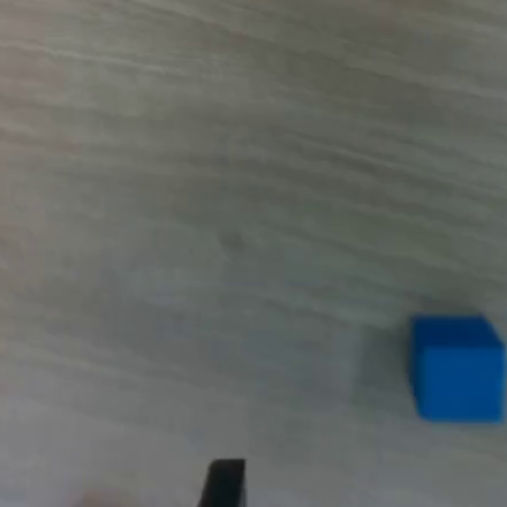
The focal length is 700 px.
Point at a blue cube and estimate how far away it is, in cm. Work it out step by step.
Position in the image: (458, 352)
Endpoints: (459, 316), (459, 422)
Size in pixels = 422 - 316 = 106 px
Physical size ≈ 3.5 cm
Depth = focal length * physical size / size in pixels = 700 * 3.5 / 106 = 23.1 cm
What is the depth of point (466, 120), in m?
0.223
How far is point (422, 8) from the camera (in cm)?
21.4
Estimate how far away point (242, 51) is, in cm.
21.7
